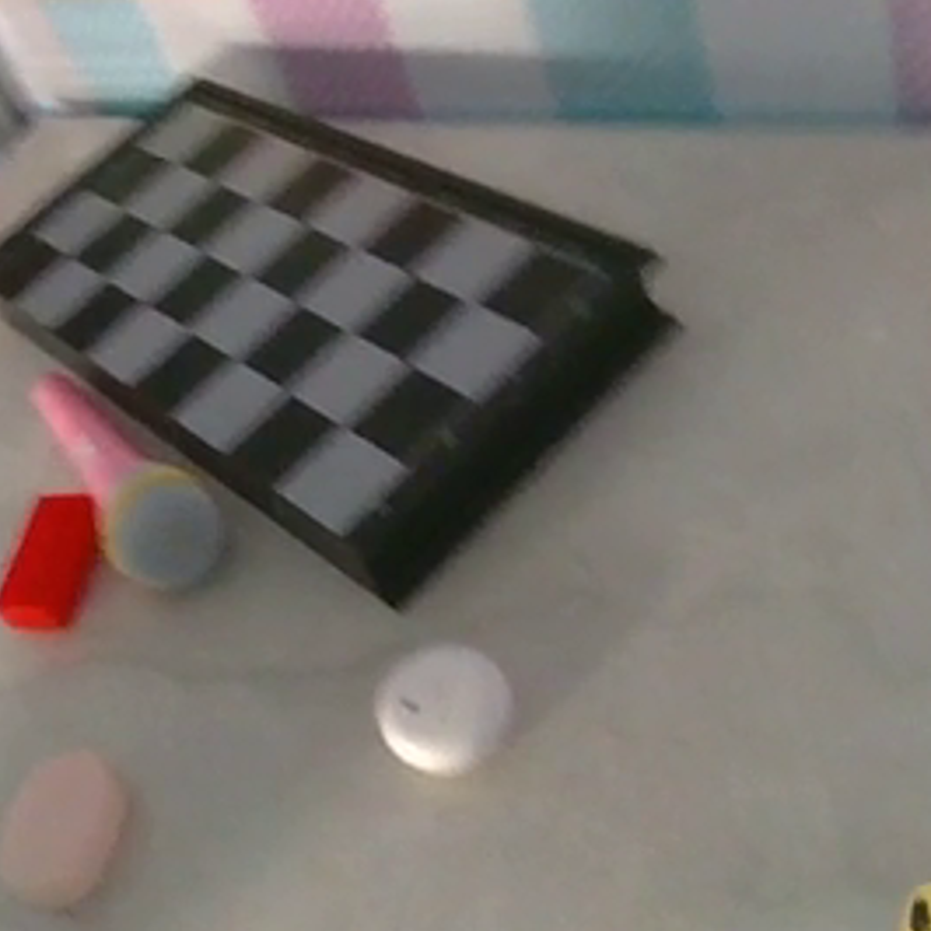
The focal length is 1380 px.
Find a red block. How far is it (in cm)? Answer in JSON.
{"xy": [61, 551], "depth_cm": 62.6}
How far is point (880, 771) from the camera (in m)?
0.440
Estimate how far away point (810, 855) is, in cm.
43.1
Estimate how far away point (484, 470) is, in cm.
55.2
